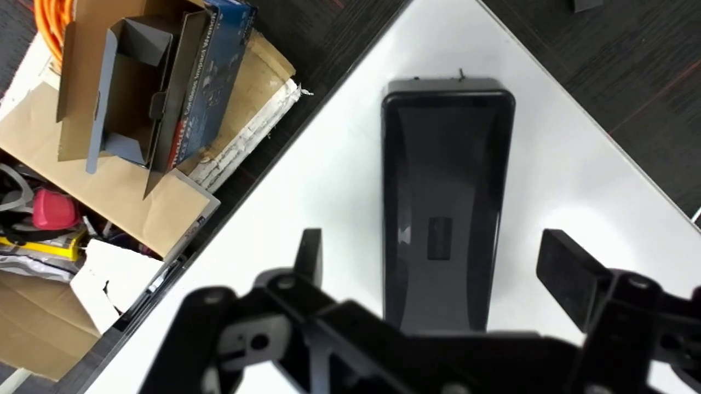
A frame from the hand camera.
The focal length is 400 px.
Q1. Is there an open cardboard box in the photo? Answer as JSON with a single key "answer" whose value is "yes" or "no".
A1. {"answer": "yes"}

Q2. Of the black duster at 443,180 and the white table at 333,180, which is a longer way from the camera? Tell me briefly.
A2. The farther one is the white table.

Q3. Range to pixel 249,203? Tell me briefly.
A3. The depth is 0.197 m.

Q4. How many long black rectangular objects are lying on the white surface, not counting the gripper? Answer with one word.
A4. One

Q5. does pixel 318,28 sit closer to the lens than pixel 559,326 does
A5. no

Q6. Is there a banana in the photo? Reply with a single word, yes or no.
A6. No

